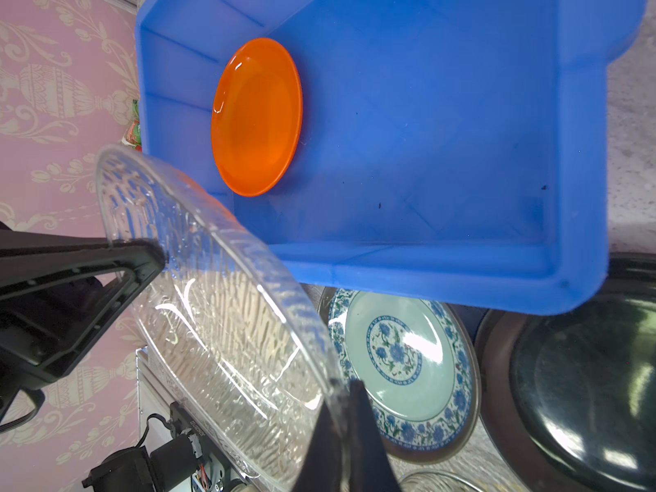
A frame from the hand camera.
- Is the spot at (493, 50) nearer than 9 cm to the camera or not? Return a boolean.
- False
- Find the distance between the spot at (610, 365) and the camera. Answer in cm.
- 14.8 cm.
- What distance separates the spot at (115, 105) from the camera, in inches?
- 23.5 in.
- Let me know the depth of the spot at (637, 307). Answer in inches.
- 5.3 in.
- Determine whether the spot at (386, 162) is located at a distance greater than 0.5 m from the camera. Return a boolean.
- False
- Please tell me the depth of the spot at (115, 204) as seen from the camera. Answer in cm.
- 15.8 cm.
